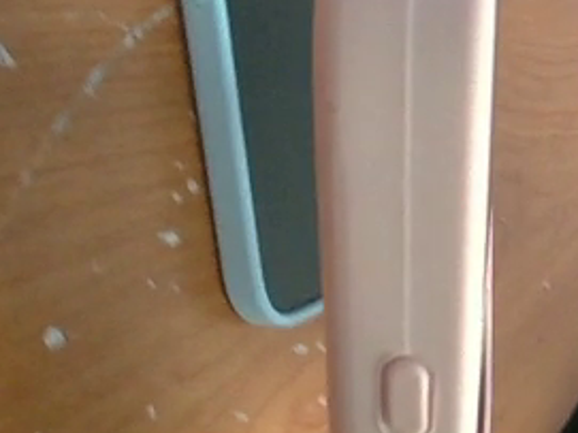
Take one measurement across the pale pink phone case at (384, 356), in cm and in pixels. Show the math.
True size ≈ 1.2 cm
Edges: (330, 355), (486, 359)
Apparent size = √((486 − 330)² + (359 − 355)²) = 156 px
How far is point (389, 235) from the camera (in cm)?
6.1
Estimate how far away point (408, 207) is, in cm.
6.0
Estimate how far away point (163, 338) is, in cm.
19.8
